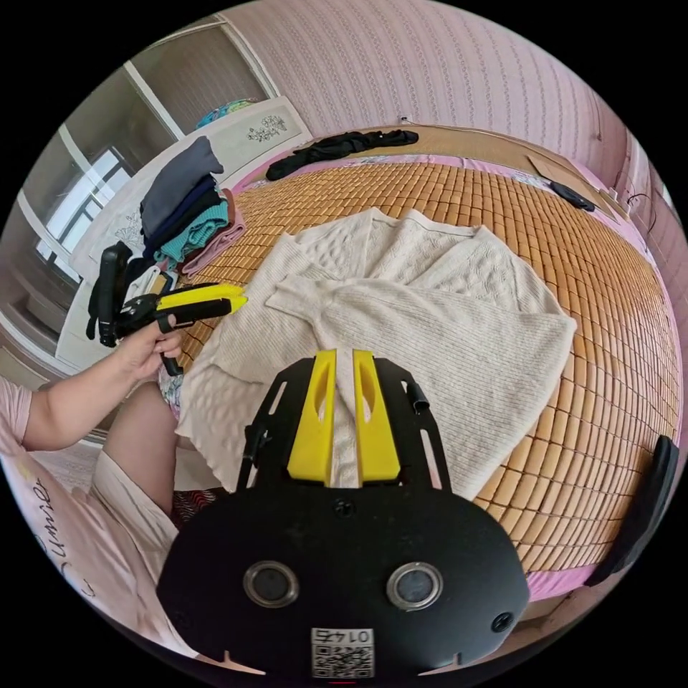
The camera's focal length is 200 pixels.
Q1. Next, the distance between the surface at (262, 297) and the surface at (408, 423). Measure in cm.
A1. 31.1 cm.

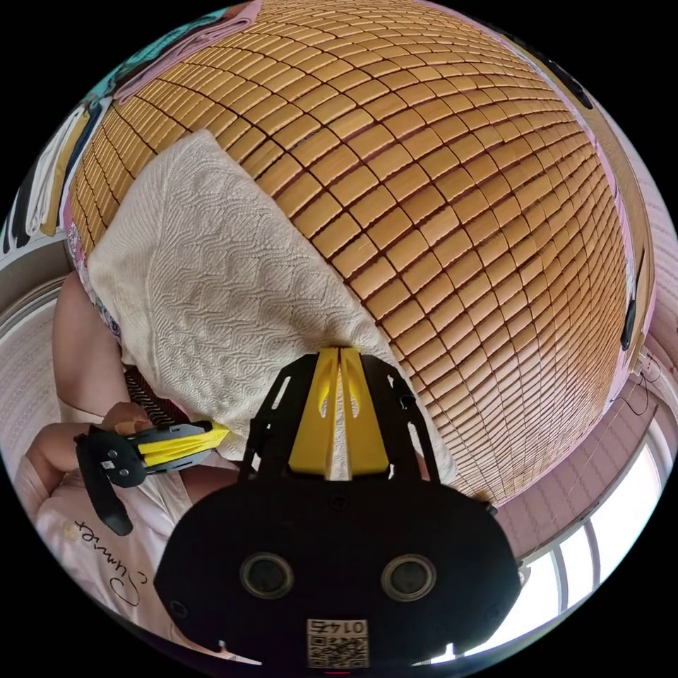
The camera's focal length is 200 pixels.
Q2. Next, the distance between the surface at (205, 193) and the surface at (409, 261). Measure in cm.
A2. 15.6 cm.

